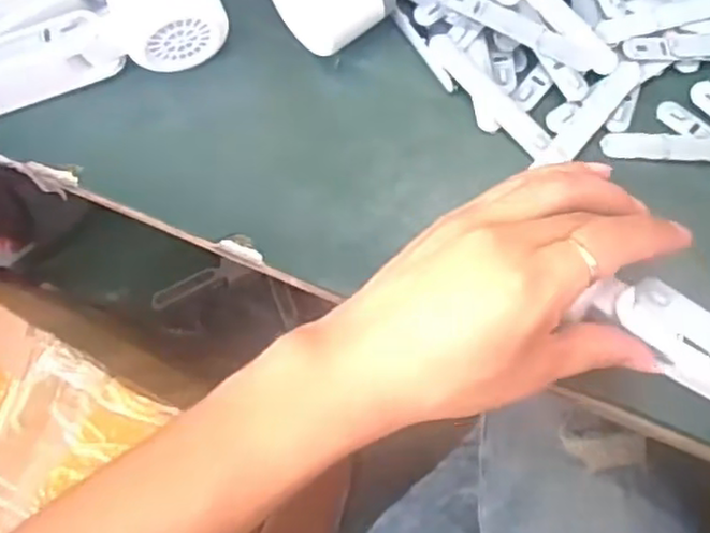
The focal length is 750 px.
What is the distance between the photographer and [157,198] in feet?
1.433

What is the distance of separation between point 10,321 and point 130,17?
34.0 cm

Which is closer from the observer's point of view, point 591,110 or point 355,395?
point 355,395

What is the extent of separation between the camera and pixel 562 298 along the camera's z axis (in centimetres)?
29.3

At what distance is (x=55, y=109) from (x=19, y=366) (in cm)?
29.5

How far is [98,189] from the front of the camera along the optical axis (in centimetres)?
44.2

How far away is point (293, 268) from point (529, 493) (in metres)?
0.197

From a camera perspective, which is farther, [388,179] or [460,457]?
[460,457]

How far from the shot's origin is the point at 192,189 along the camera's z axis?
1.425 ft

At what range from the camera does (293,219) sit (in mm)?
419

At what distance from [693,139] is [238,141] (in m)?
0.259

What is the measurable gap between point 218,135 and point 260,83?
0.041 meters

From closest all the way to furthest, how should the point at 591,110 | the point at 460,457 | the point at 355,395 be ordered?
the point at 355,395
the point at 591,110
the point at 460,457

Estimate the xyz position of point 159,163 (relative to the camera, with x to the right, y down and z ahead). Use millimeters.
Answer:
(-112, -62, 442)

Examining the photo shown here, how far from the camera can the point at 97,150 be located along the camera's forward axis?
446 mm

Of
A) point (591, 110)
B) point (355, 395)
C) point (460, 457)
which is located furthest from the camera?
point (460, 457)

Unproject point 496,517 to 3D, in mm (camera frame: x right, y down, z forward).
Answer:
(88, 148, 482)

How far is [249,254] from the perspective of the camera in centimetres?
42.0

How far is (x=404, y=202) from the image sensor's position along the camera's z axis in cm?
41.4

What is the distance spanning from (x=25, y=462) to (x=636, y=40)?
0.538 metres

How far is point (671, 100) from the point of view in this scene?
0.412 m

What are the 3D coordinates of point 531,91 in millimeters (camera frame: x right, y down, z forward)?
(103, -102, 421)
